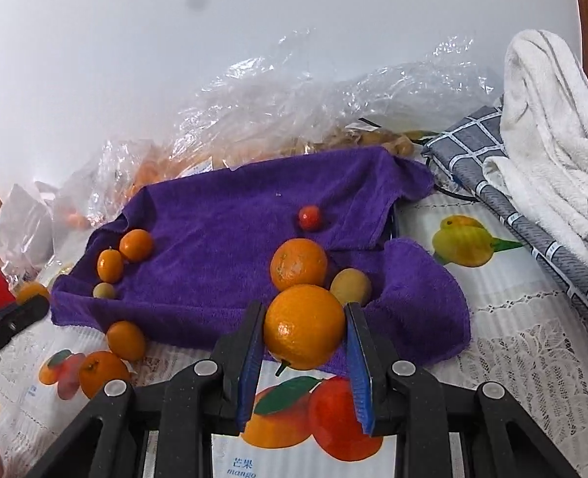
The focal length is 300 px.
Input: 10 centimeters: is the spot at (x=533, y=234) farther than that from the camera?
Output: Yep
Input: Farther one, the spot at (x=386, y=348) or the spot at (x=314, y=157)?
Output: The spot at (x=314, y=157)
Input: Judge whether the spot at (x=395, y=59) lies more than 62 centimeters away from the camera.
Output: Nope
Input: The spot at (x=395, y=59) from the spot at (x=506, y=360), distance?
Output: ~36.6 centimeters
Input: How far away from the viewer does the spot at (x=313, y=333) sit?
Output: ~10.1 centimeters
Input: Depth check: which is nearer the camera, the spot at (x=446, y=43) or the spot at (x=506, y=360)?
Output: The spot at (x=506, y=360)
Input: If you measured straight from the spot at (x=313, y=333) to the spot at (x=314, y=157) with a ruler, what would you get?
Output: ~24.4 centimeters
